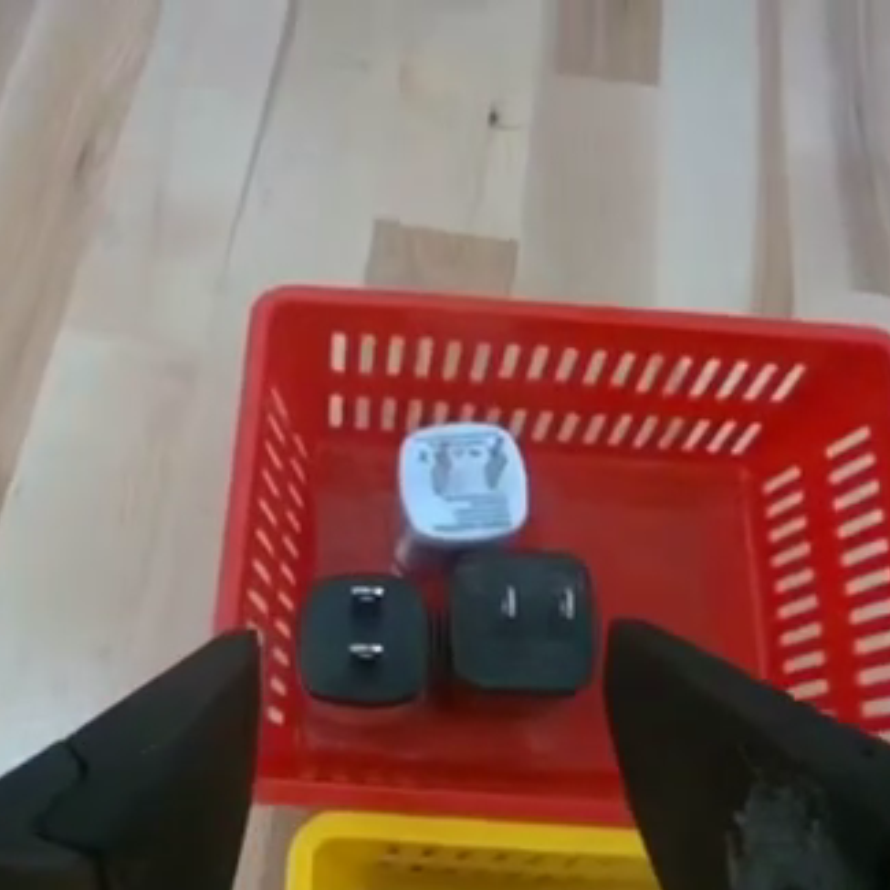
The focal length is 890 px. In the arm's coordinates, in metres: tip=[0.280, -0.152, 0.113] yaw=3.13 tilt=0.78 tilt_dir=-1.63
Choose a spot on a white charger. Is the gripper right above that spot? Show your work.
White charger: at (461, 466)
Spot straight below the gripper: (383, 778)
Error right in the image ≈ 0.017 m
Error up in the image ≈ 0.068 m
Image right, in the arm's axes = (cos(yaw), sin(yaw)) = (cos(3.13), sin(3.13)) = (-1.000, 0.012)
Image up, in the arm's axes = (-sin(yaw), cos(yaw)) = (-0.012, -1.000)
Move = error right * image right + error up * image up = 0.017 * (-1.000, 0.012) + 0.068 * (-0.012, -1.000) = (-0.018, -0.068) m
New position = tip + move = (0.280, -0.152) + (-0.018, -0.068) = (0.262, -0.220) m
Length of the move = sqrt((-0.018)^2 + (-0.068)^2) = 0.070 m
Lined up (within 0.02 m)? 0.070 >= 0.02, so no
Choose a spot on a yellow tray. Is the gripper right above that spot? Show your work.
Yellow tray: at (406, 877)
Spot straight below the gripper: (383, 778)
Error right in the image ≈ 0.004 m
Error up in the image ≈ -0.023 m
Image right, in the arm's axes = (cos(yaw), sin(yaw)) = (cos(3.13), sin(3.13)) = (-1.000, 0.012)
Image up, in the arm's axes = (-sin(yaw), cos(yaw)) = (-0.012, -1.000)
Move = error right * image right + error up * image up = 0.004 * (-1.000, 0.012) + (-0.023) * (-0.012, -1.000) = (-0.004, 0.023) m
New position = tip + move = (0.280, -0.152) + (-0.004, 0.023) = (0.276, -0.129) m
Length of the move = sqrt((-0.004)^2 + 0.023^2) = 0.023 m
Lined up (within 0.02 m)? 0.023 >= 0.02, so no
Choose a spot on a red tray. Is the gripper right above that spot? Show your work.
Red tray: at (718, 434)
Spot straight below the gripper: (383, 778)
Error right in the image ≈ 0.091 m
Error up in the image ≈ 0.089 m
Image right, in the arm's axes = (cos(yaw), sin(yaw)) = (cos(3.13), sin(3.13)) = (-1.000, 0.012)
Image up, in the arm's axes = (-sin(yaw), cos(yaw)) = (-0.012, -1.000)
Move = error right * image right + error up * image up = 0.091 * (-1.000, 0.012) + 0.089 * (-0.012, -1.000) = (-0.092, -0.088) m
New position = tip + move = (0.280, -0.152) + (-0.092, -0.088) = (0.188, -0.240) m
Length of the move = sqrt((-0.092)^2 + (-0.088)^2) = 0.127 m
Lined up (within 0.02 m)? 0.127 >= 0.02, so no
